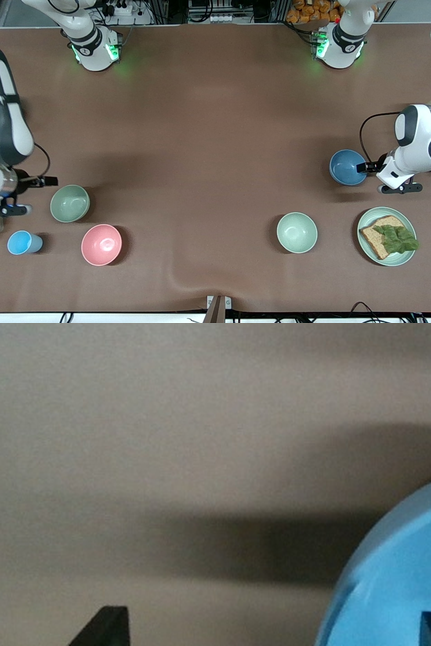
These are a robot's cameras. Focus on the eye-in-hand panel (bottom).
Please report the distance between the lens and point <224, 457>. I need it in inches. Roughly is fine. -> 8
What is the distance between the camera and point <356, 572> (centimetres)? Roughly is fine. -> 14
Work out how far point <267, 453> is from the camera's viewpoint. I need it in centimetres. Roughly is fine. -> 19
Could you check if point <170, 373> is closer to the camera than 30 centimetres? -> yes
